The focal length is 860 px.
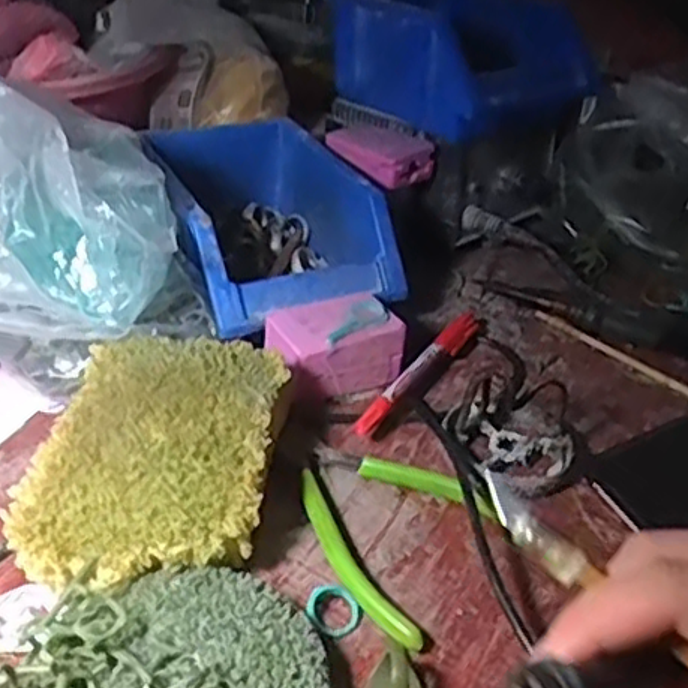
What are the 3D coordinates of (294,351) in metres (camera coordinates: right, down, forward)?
(-0.026, 0.004, 0.456)

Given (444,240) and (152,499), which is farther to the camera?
(444,240)

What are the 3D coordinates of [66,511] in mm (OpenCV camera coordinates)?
(-112, 68, 352)

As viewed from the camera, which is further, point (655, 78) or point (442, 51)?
point (655, 78)

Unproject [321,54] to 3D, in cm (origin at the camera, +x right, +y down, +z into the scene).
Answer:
(-1.9, -24.2, 72.4)

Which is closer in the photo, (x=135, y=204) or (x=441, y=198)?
(x=135, y=204)

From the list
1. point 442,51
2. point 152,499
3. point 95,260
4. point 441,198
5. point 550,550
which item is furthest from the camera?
point 441,198

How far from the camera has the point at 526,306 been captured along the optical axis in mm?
578

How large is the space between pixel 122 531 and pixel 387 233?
25.4 centimetres

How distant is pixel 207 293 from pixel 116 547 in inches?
6.87

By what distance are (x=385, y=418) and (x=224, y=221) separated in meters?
0.203

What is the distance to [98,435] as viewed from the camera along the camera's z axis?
1.227 feet

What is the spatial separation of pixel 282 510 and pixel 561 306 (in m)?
0.256

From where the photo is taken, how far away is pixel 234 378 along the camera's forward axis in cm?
41.0

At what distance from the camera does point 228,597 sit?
33.6 cm

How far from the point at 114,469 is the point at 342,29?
1.322 feet

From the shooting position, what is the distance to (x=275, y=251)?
0.581 m

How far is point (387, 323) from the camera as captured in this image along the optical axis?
1.565 ft

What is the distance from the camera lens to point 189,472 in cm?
36.5

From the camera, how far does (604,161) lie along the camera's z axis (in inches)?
23.73

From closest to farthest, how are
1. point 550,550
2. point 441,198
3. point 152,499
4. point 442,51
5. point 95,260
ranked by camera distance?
point 550,550 < point 152,499 < point 95,260 < point 442,51 < point 441,198

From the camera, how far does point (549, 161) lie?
0.653 metres

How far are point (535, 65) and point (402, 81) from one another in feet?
0.357
